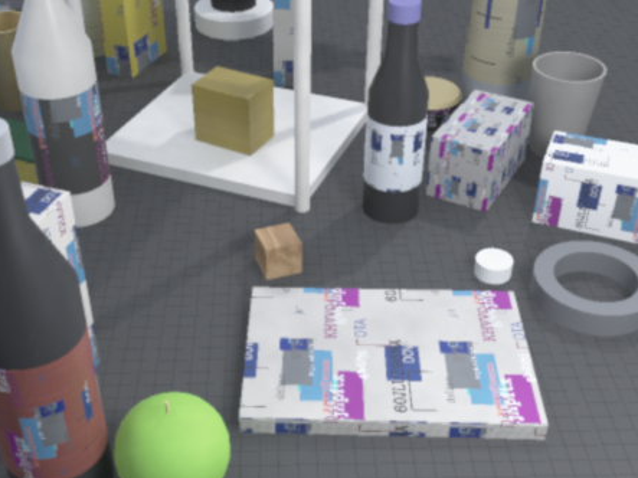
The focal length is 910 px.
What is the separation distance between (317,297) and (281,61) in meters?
0.462

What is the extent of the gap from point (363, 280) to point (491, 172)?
0.609 feet

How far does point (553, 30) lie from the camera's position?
1.371m

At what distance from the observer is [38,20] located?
0.833 m

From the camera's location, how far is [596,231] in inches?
37.24

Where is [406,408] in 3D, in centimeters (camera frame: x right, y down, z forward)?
(7.0, 13.4, 72.6)

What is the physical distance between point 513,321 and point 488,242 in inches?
5.60

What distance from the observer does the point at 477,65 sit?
44.77 inches

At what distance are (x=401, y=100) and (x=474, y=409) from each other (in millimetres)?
312

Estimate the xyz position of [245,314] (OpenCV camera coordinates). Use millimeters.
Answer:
(-68, 70, 840)

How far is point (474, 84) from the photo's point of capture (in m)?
1.153

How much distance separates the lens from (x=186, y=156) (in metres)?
1.042

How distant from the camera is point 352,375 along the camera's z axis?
2.477ft

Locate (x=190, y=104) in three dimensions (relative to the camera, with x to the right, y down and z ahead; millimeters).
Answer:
(-162, -170, 1145)

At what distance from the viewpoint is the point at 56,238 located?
678 millimetres

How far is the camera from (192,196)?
100.1cm

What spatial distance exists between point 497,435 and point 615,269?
0.818 feet
